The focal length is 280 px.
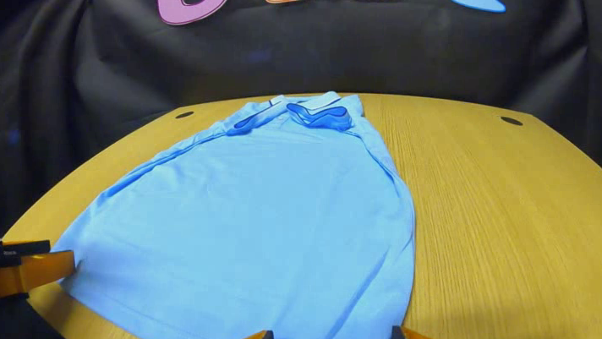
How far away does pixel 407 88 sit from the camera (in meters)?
0.681

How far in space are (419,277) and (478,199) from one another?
136 millimetres

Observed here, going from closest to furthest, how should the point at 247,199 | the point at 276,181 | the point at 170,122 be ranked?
the point at 247,199, the point at 276,181, the point at 170,122

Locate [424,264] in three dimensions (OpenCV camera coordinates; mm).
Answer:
(89, 75, 169)

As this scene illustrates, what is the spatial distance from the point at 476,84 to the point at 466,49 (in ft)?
0.393

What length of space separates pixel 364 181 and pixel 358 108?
0.322 meters

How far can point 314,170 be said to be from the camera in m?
0.319

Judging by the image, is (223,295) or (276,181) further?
(276,181)

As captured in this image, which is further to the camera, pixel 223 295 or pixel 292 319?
pixel 223 295

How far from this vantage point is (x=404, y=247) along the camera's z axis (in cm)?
18.6

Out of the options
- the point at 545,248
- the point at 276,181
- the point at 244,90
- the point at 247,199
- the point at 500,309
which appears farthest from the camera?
the point at 244,90

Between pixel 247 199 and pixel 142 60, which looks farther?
pixel 142 60

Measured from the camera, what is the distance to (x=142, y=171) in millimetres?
364

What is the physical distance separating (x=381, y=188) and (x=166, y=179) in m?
0.274

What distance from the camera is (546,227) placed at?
17.8 centimetres

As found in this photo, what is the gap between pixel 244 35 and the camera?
68.1 centimetres

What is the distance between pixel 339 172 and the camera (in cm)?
31.0

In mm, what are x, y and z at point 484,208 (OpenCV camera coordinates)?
(178, 34, 219)

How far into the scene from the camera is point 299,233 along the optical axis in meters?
0.216

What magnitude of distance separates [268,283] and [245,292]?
18 millimetres

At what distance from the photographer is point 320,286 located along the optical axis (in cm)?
16.4

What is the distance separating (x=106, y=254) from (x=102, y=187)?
22.3 cm

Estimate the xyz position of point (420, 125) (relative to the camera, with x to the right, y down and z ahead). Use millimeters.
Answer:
(209, -98, 451)
